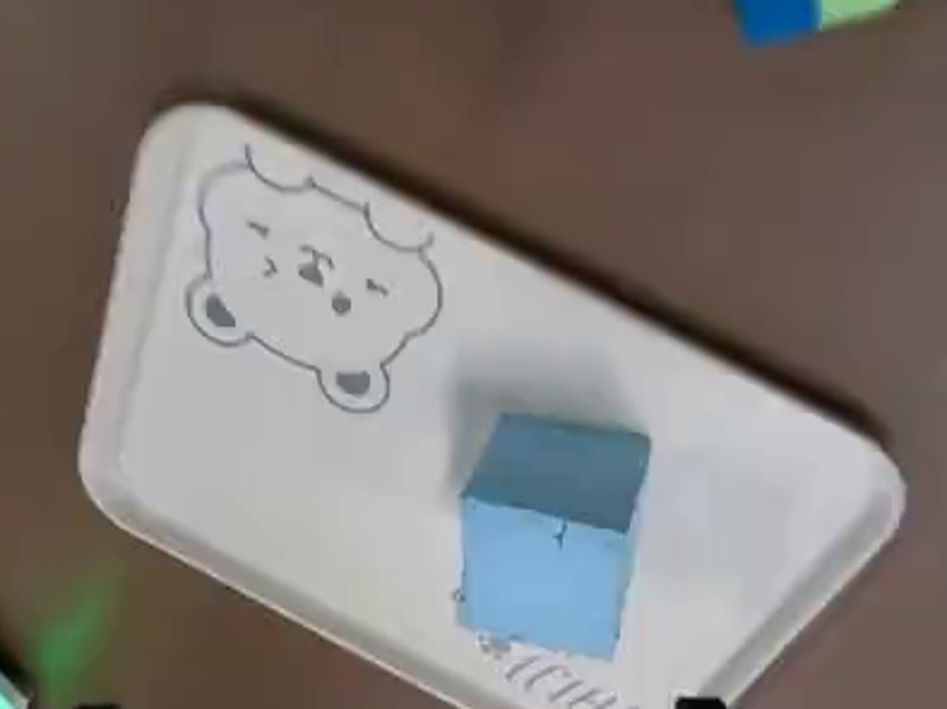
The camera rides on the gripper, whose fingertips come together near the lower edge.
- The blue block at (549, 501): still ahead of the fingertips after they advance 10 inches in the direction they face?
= No
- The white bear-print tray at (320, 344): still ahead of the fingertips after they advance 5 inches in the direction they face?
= Yes
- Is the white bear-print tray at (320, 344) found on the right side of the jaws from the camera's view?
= No
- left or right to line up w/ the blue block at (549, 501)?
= right
